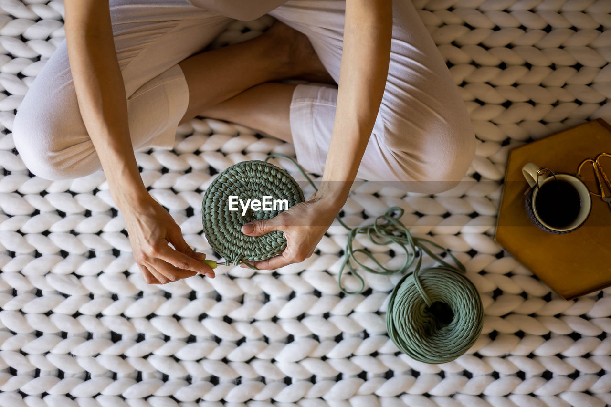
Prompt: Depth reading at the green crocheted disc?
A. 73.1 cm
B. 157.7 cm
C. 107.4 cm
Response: A

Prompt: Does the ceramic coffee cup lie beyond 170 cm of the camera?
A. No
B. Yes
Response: A

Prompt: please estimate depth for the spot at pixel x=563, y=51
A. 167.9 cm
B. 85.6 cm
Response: B

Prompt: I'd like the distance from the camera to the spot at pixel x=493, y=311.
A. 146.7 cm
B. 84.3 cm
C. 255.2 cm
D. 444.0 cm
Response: B

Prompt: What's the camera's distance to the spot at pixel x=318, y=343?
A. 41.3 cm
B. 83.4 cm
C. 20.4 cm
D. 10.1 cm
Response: B

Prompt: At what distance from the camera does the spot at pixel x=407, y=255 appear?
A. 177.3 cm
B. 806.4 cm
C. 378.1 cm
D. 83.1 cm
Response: D

